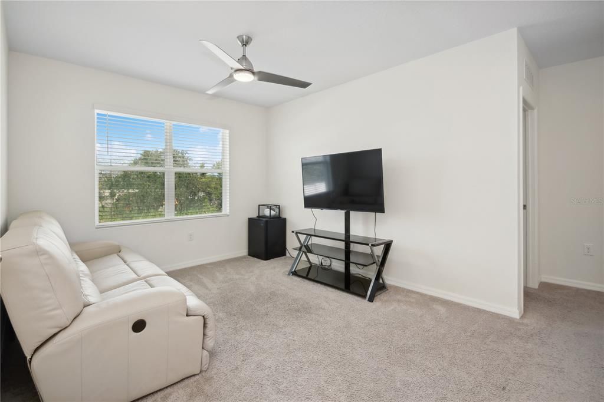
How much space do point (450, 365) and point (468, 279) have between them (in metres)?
1.19

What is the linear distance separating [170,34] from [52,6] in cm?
79

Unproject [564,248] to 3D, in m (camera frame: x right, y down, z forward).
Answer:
(2.93, 0.53, 3.27)

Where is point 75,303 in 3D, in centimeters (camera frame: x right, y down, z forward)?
(-111, 50, 142)

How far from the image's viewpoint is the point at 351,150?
3729 mm

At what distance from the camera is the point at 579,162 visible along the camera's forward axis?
10.3 ft

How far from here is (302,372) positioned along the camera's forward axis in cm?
180

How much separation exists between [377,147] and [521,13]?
1653 mm

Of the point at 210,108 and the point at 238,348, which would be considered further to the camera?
the point at 210,108

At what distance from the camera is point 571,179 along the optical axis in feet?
10.5

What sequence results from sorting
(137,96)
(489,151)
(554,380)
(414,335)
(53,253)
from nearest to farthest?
(53,253), (554,380), (414,335), (489,151), (137,96)

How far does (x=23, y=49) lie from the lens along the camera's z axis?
2795 millimetres

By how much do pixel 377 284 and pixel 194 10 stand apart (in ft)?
9.48

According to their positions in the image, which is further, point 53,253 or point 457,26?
point 457,26

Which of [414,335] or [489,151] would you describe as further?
[489,151]

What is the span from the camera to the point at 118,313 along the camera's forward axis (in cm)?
150

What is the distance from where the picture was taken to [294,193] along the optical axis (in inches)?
180

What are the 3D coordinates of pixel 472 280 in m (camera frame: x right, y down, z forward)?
(1.63, 0.76, 2.78)

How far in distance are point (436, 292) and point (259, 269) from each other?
2191 mm

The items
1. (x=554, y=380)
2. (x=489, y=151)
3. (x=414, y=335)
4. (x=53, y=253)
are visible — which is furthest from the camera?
(x=489, y=151)

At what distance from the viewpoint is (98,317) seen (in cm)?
145

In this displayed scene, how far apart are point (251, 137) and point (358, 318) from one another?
3.34 m

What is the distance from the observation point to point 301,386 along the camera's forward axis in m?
1.68
